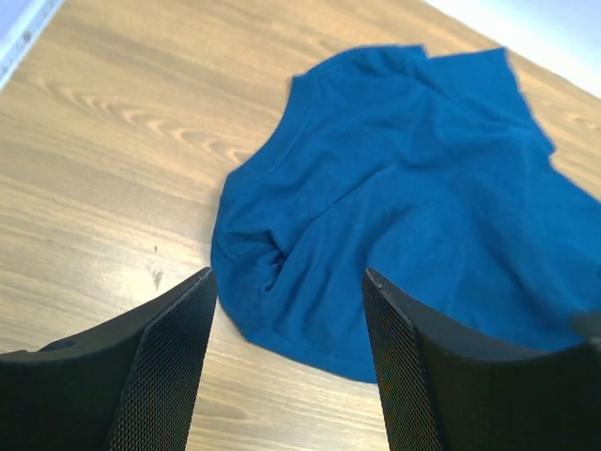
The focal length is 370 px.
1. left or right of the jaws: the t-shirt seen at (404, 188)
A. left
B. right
B
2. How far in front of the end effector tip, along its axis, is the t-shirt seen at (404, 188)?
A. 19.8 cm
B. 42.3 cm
A
